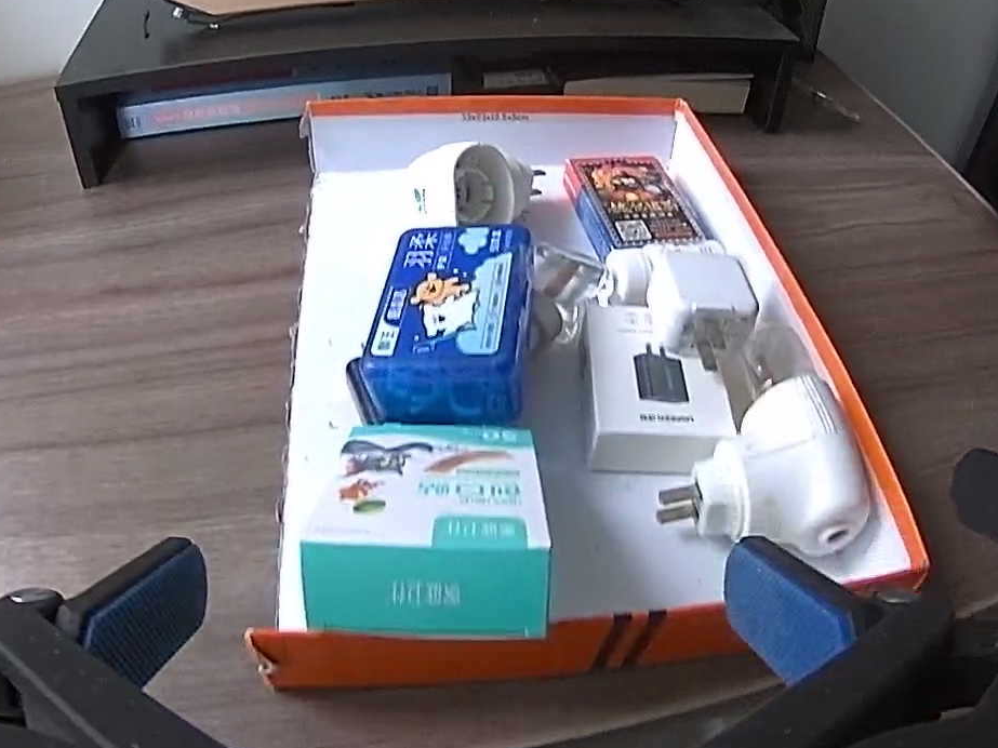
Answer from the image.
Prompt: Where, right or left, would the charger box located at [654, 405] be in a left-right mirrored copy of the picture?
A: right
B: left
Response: B: left

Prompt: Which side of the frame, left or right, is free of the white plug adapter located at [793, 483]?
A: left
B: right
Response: A: left

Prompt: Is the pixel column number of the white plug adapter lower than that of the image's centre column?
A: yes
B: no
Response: B: no

